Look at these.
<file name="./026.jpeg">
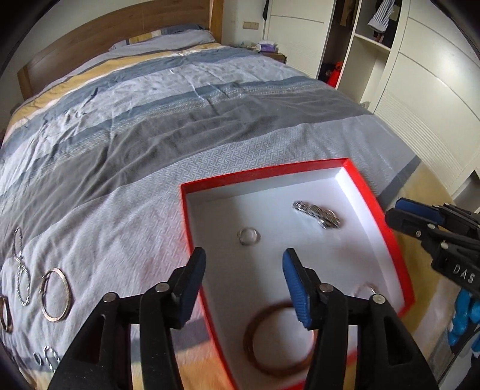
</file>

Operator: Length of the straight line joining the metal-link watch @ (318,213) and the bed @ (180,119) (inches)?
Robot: 11.0 inches
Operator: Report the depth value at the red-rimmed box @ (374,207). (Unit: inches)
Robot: 7.1 inches
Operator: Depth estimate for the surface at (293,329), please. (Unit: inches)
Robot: 5.5 inches
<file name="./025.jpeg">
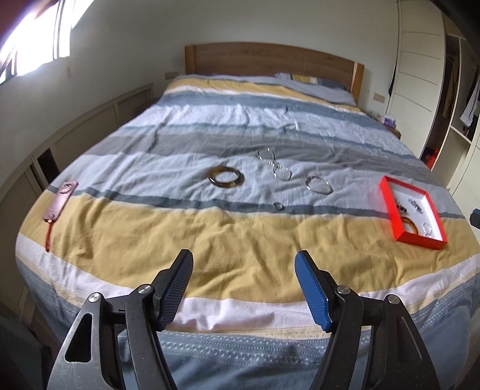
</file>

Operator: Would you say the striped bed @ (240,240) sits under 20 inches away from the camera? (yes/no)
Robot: Yes
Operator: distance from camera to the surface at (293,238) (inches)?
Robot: 12.1 inches
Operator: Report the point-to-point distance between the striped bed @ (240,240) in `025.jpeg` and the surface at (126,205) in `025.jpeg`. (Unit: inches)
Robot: 10.3 inches
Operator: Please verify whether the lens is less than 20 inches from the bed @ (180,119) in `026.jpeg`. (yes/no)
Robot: Yes
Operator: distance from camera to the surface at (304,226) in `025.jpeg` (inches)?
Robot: 13.0 inches
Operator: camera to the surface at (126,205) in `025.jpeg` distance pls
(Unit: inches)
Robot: 13.5 inches
